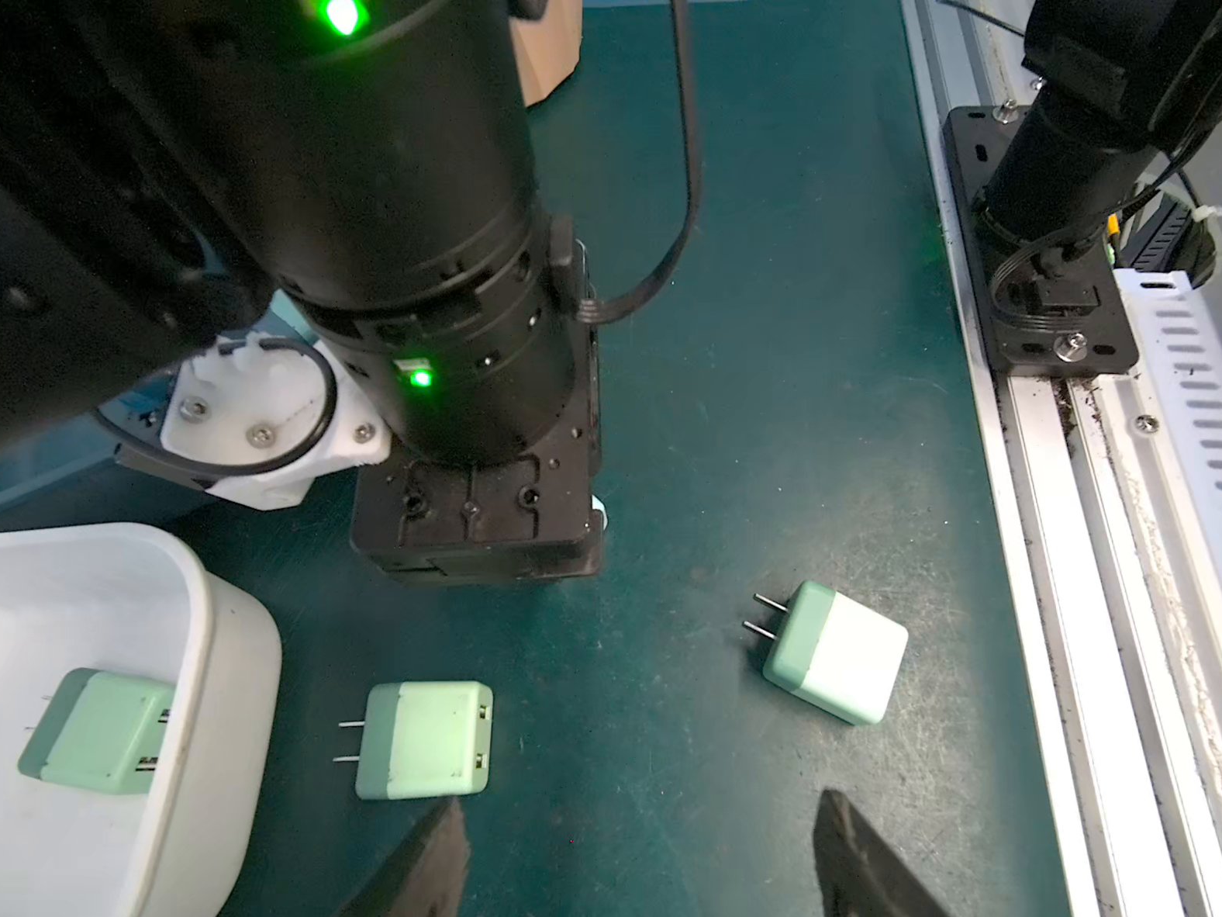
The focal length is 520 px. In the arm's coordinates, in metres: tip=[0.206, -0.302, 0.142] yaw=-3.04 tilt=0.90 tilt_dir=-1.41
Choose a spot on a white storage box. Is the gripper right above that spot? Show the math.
White storage box: at (118, 848)
Where the gripper would land: (664, 770)
Error right in the picture ≈ -0.227 m
Error up in the picture ≈ -0.027 m
Picture right, in the arm's axes = (cos(yaw), sin(yaw)) = (cos(-3.04), sin(-3.04)) = (-0.995, -0.101)
Picture up, in the arm's axes = (-sin(yaw), cos(yaw)) = (0.101, -0.995)
Move = error right · picture right + error up · picture up = -0.227 · (-0.995, -0.101) + (-0.027) · (0.101, -0.995) = (0.223, 0.050) m
Target = tip + move = (0.206, -0.302) + (0.223, 0.050) = (0.429, -0.252) m
Distance to move = √(0.223² + 0.050²) = 0.229 m
Lined up (within 0.02 m)? 0.229 ≥ 0.02, so no
